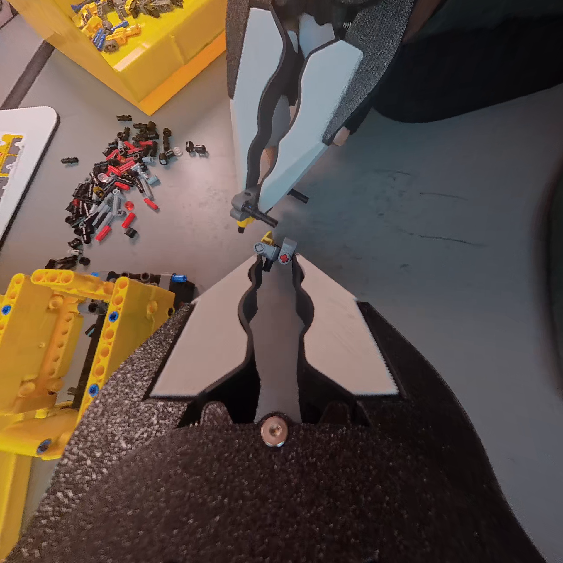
* **greater camera distance (the yellow parts bin @ (137,61), the spot at pixel (102,24)):** the spot at pixel (102,24)
* **depth at the spot at pixel (105,114):** 27.2 cm
* **estimated depth of the spot at pixel (465,8):** 17.6 cm
* **front-most of the spot at pixel (90,409), the spot at pixel (128,340):** the spot at pixel (90,409)
* **closest between the spot at pixel (330,211) and the spot at pixel (418,404):** the spot at pixel (418,404)
* **straight-line distance the yellow parts bin @ (137,61) to the spot at pixel (128,340):** 24.4 cm
